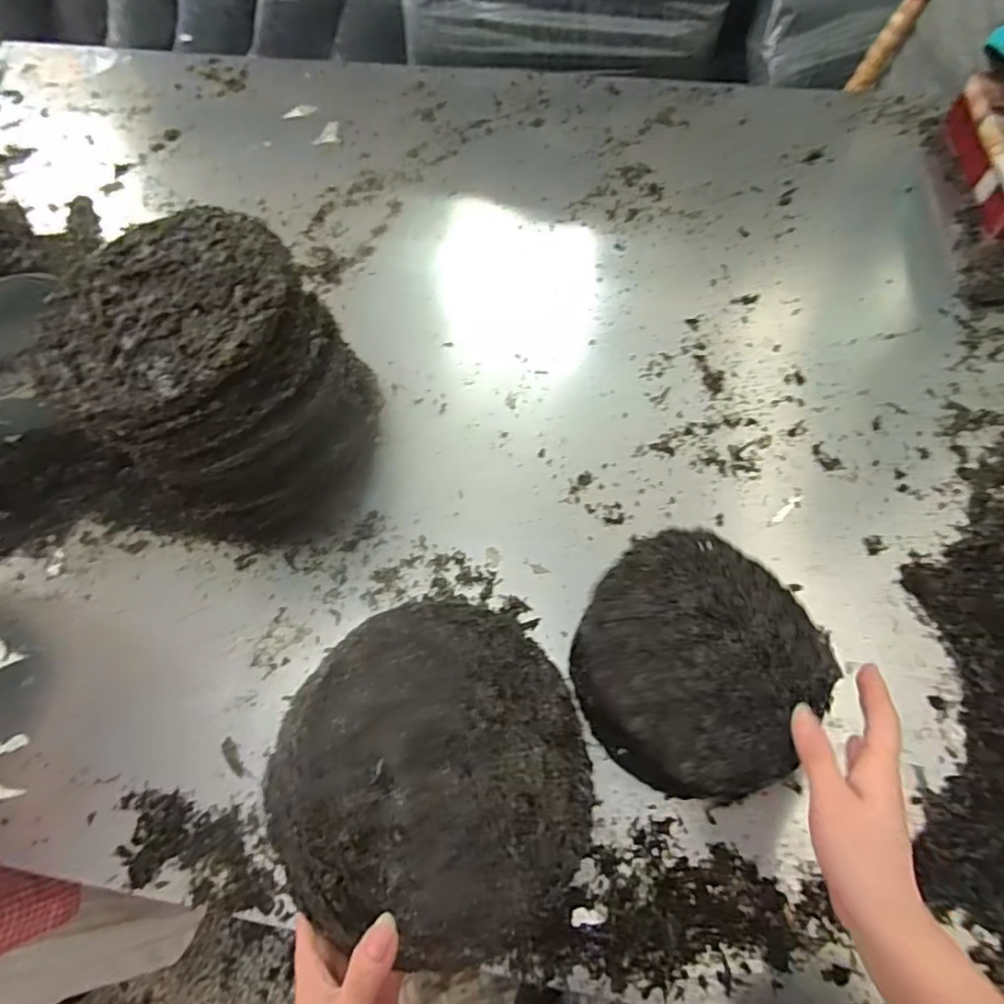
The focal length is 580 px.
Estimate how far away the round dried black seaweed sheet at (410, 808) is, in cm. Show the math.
Edge pixels: (428, 600), (428, 972)
Actual size ≈ 23.3 cm
Apparent size = 972 − 600 = 372 px
Depth = focal length × actual size / apparent size = 580 × 23.3 / 372 = 36.3 cm
